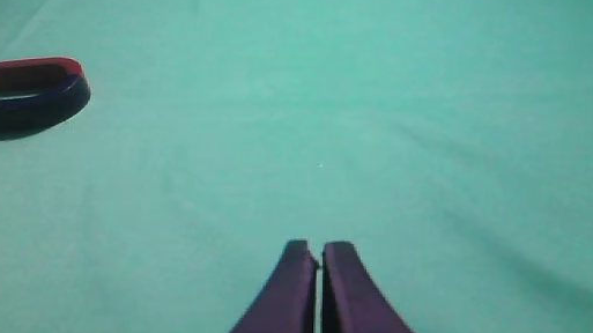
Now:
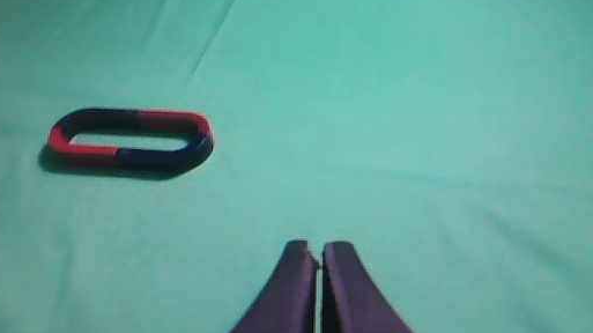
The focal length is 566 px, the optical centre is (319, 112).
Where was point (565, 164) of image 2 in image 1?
[482, 75]
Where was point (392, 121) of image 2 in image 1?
[276, 55]
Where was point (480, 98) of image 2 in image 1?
[377, 26]
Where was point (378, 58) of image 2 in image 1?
[257, 2]
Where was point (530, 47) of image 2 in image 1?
out of view
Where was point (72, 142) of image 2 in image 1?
out of view
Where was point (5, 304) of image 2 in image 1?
out of view
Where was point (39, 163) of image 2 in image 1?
out of view
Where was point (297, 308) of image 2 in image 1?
on the gripper
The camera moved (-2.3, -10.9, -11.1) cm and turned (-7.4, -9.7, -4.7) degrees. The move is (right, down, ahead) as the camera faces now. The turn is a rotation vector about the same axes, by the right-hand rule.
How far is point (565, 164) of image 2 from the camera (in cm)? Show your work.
In image 1: (482, 75)
Lens distortion: small
Without the rotation = (482, 75) rotated by (7.4, 9.7, 4.7) degrees = (602, 14)
Disparity in y = 14 - 164 = -150 px
Pixels from centre = 14 - 112 = -98 px
Depth = (focal length * move down - pixels from centre * move ahead) / disparity = (566 * (-10.9) - (-98) * (-11.1)) / (-150) = (-6169.4 - 1087.8) / (-150) = -7257.2 / (-150) = 48.4 cm
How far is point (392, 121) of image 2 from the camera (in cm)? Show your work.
In image 1: (276, 55)
Lens distortion: small
Without the rotation = (276, 55) rotated by (7.4, 9.7, 4.7) degrees = (380, -20)
Disparity in y = -20 - 121 = -141 px
Pixels from centre = -20 - 112 = -132 px
Depth = (focal length * move down - pixels from centre * move ahead) / disparity = (566 * (-10.9) - (-132) * (-11.1)) / (-141) = (-6169.4 - 1465.2) / (-141) = -7634.6 / (-141) = 54.1 cm
